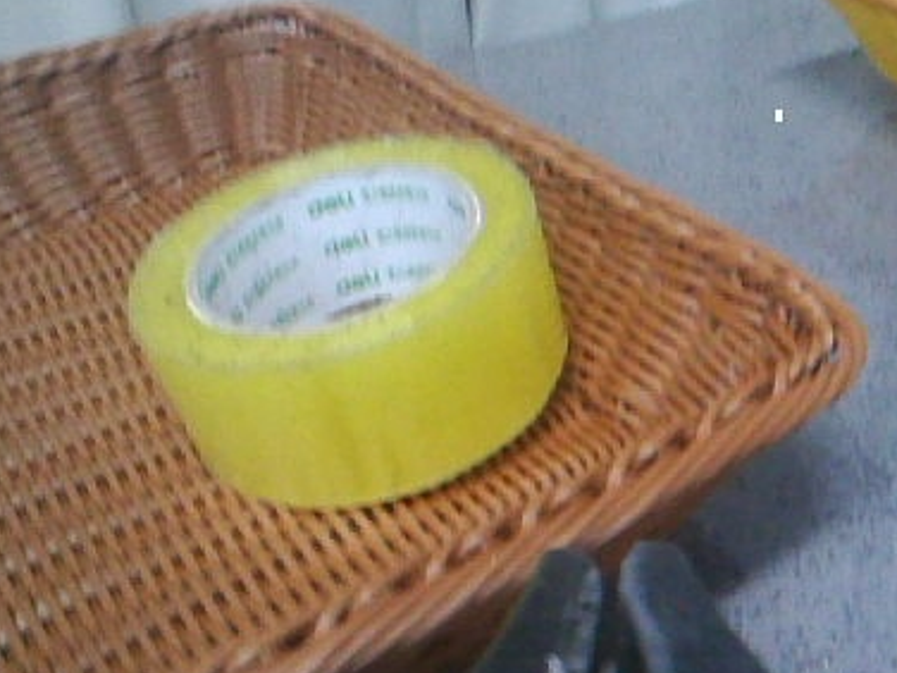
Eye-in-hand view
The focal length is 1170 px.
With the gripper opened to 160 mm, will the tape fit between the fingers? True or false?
True.

